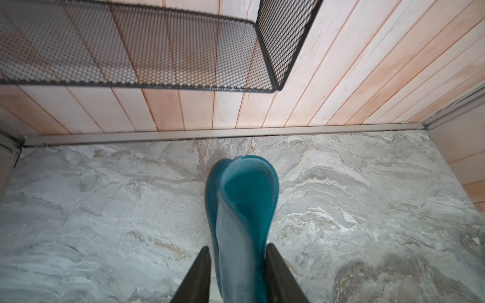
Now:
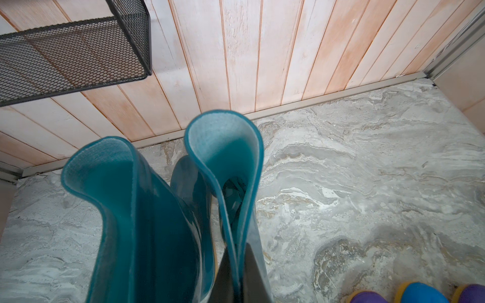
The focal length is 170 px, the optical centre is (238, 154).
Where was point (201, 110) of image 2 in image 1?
[238, 116]
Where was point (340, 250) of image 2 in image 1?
[356, 272]
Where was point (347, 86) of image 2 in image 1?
[364, 122]
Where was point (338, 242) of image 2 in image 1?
[356, 264]
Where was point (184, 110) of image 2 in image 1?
[224, 112]
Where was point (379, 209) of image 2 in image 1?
[388, 239]
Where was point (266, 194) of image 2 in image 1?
[294, 210]
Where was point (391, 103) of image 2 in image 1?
[399, 146]
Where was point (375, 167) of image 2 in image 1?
[386, 200]
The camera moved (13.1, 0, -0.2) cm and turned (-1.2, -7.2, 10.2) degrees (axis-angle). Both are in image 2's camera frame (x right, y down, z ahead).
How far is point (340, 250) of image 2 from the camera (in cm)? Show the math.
Match in image 1: (356, 272)
Lens distortion: small, but non-square pixels can throw off triangulation
Estimated depth: about 31.9 cm
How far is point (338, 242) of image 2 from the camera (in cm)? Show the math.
Match in image 1: (356, 264)
Lens distortion: small, but non-square pixels can throw off triangulation
Estimated depth: about 32.6 cm
